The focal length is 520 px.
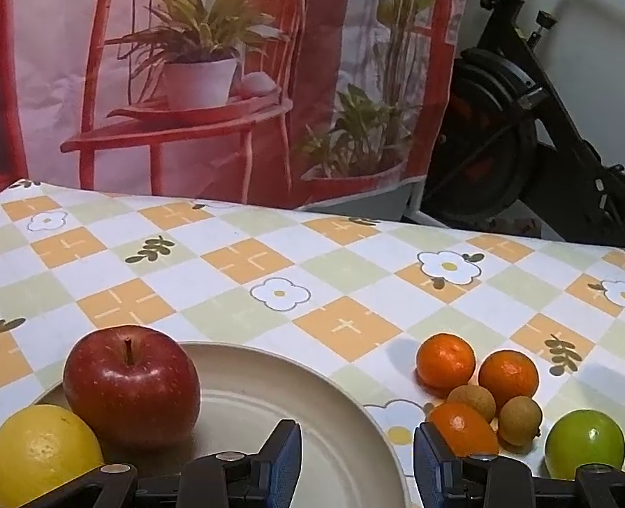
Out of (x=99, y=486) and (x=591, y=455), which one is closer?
(x=99, y=486)

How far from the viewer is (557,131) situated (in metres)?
1.210

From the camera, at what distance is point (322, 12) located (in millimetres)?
955

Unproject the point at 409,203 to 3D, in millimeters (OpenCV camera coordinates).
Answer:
(270, -143, 1448)

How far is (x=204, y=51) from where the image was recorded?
32.70 inches

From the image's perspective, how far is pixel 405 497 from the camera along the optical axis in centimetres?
21.2

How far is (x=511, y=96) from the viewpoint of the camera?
4.111ft

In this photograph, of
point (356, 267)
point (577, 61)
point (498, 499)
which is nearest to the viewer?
point (498, 499)

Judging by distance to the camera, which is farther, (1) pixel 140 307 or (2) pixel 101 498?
(1) pixel 140 307

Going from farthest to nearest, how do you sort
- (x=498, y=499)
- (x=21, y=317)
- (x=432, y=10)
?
(x=432, y=10) → (x=21, y=317) → (x=498, y=499)

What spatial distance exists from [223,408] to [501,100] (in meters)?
1.241

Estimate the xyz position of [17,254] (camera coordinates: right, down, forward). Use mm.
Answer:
(-258, -6, 405)

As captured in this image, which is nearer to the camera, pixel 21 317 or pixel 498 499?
pixel 498 499

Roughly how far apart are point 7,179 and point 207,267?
0.480 m

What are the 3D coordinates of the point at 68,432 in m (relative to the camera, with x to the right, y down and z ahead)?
(-0.106, 0.073, 0.196)

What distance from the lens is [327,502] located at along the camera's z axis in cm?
23.0

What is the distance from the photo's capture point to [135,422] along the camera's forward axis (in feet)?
0.722

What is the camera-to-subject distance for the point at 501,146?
52.45 inches

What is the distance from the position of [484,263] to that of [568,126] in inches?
36.66

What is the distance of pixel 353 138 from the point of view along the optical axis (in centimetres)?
117.8

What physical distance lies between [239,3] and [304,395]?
2.497 feet

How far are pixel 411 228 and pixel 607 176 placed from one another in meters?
0.704
